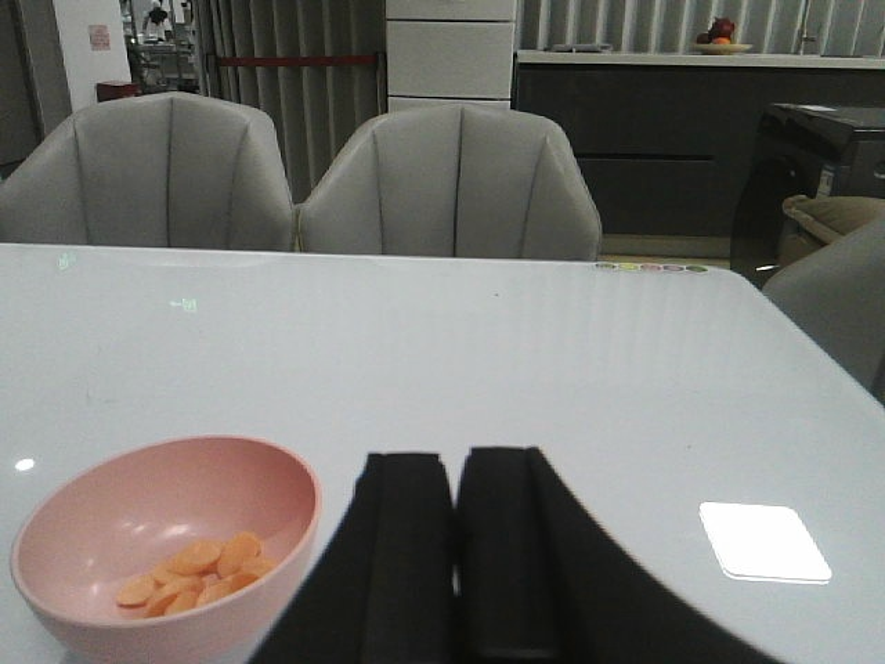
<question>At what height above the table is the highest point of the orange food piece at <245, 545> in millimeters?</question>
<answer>It reaches 21 mm.</answer>
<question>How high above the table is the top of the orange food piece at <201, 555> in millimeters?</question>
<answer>Its top is 18 mm up.</answer>
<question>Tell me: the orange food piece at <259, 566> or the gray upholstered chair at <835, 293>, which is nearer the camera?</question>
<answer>The orange food piece is closer.</answer>
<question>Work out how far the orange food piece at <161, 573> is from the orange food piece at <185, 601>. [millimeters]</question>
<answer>I get 27 mm.</answer>
